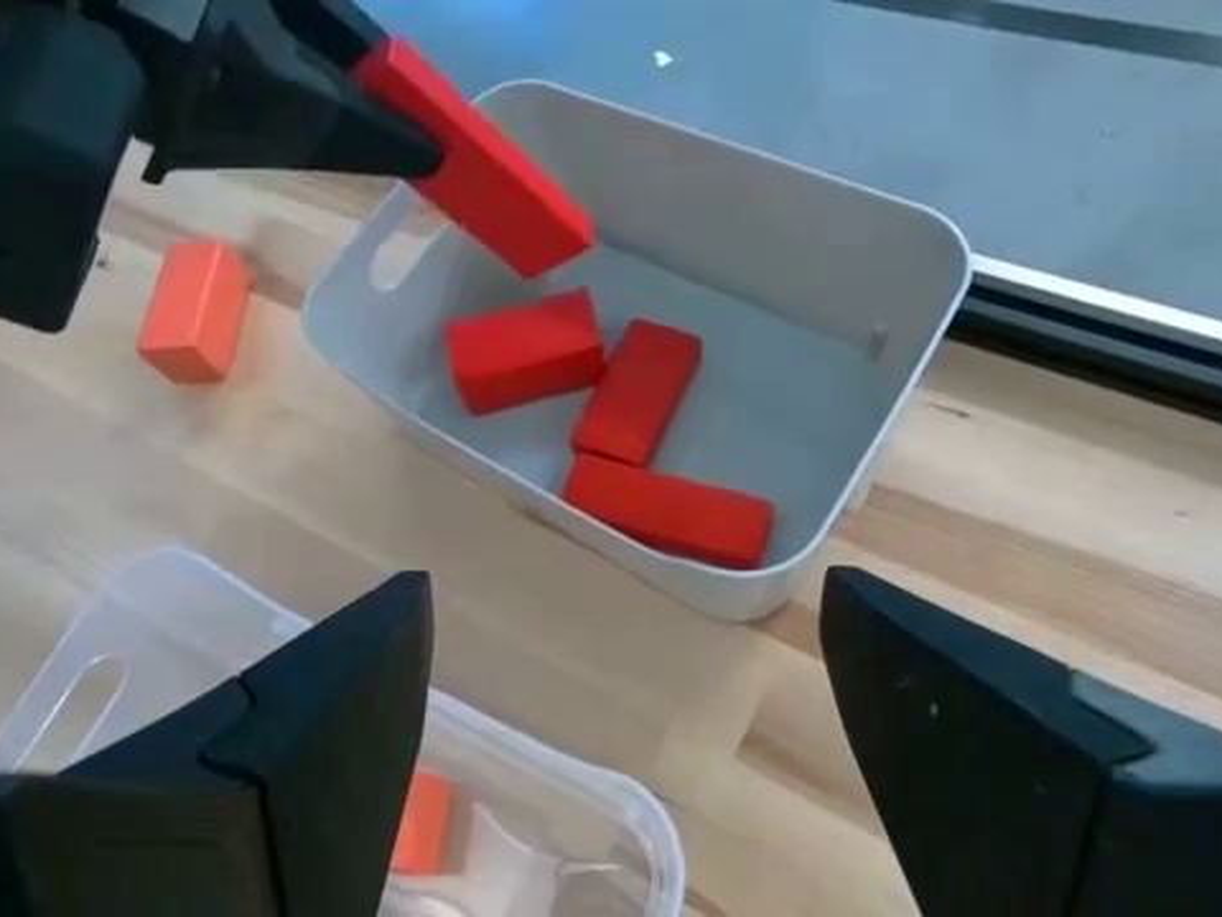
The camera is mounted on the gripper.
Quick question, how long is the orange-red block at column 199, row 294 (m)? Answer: Approximately 0.071 meters
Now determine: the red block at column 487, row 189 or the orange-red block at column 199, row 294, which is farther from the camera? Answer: The orange-red block
